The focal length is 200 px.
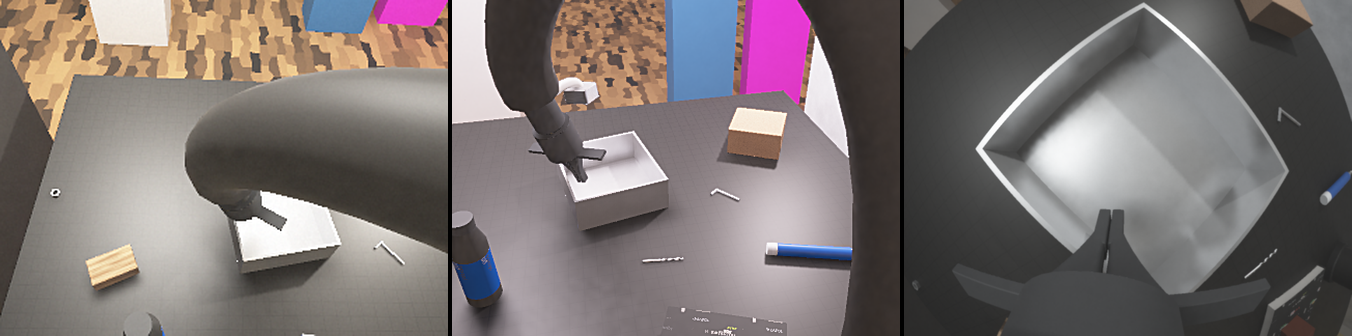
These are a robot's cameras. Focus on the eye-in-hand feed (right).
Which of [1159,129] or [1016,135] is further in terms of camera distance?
[1159,129]

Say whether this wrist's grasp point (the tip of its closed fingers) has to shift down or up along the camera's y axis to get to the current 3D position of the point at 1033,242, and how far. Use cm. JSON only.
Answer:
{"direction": "down", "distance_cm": 3.4}

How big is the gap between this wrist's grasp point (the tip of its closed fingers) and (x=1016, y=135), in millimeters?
88

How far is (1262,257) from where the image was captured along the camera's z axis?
7.21 inches

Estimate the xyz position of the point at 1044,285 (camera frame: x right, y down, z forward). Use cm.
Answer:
(-2.2, 3.1, 4.2)

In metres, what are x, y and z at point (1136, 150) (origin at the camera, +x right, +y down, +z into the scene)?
(0.007, -0.014, 0.158)

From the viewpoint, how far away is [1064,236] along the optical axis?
10.4 cm

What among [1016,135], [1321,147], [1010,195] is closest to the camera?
[1016,135]

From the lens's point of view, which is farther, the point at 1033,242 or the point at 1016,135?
the point at 1033,242

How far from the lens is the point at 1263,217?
18.0cm

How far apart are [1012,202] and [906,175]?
16.6 cm

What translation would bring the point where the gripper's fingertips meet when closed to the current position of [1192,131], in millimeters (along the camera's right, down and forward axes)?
(66, -63, 41)

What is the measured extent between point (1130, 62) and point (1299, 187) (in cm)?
25.1

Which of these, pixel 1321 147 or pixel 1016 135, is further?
pixel 1321 147

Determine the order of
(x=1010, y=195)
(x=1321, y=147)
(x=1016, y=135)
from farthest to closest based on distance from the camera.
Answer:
(x=1321, y=147), (x=1010, y=195), (x=1016, y=135)

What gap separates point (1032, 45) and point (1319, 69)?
0.43m

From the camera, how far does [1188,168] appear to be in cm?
16.4

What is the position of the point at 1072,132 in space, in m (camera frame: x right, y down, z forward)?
(-0.044, -0.028, 0.151)

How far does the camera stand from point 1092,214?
15.5 cm

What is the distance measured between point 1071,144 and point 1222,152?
13.4 cm

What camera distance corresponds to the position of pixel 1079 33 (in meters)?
0.15

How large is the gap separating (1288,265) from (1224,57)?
0.938 feet

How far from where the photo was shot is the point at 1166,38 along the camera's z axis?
0.386 feet

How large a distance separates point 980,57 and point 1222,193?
0.905 ft

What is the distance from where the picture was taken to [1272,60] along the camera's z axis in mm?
179

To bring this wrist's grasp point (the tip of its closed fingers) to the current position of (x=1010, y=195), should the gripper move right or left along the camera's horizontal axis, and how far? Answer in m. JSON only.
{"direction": "left", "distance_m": 0.091}

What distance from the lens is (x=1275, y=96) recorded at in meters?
0.18
